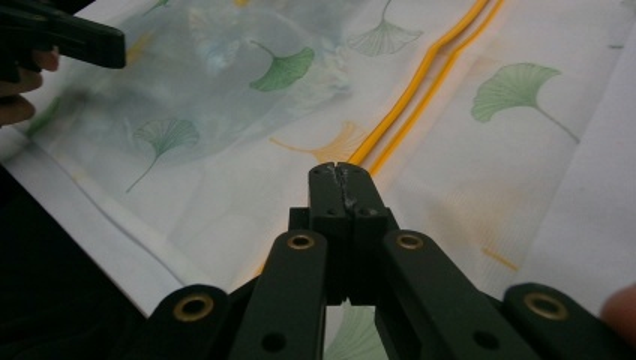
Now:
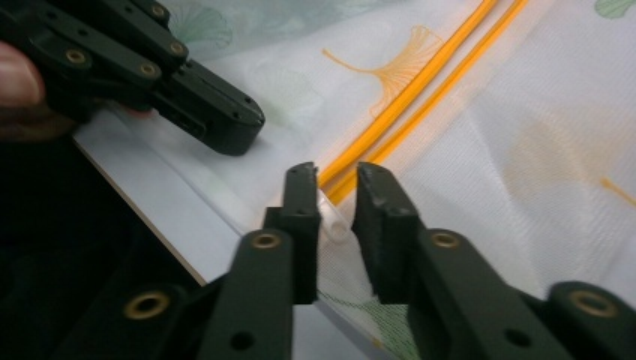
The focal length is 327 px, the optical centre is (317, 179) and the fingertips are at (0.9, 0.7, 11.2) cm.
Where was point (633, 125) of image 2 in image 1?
[508, 196]
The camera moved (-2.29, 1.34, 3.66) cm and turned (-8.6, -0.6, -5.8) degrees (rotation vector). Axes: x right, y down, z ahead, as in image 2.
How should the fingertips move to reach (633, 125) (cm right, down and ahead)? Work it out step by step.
Match in image 1: (508, 196)
Lens distortion: small
With the camera's turn undone = (508, 196) rotated by (8.6, 0.6, 5.8) degrees = (512, 166)
Parallax in x = 512 - 633 = -121 px
Pixels from centre = 512 - 317 = 195 px
Depth = (focal length × move right - pixels from centre × move ahead) / parallax = (327 × (-2.29) - 195 × 3.66) / (-121) = (-748.83 - 713.7) / (-121) = -1462.53 / (-121) = 12.1 cm
Right of the camera = (x - centre x) × depth / focal length = (633 - 317) × 12.1 / 327 = 11.7 cm
Down from the camera = (y - centre y) × depth / focal length = (125 - 179) × 12.1 / 327 = -2.0 cm
From the fingertips = (right, down, depth) - fingertips = (11.7, -2.0, 12.1) - (0.9, 0.7, 11.2) = (10.8, -2.7, 0.9) cm
Between the fingers? no
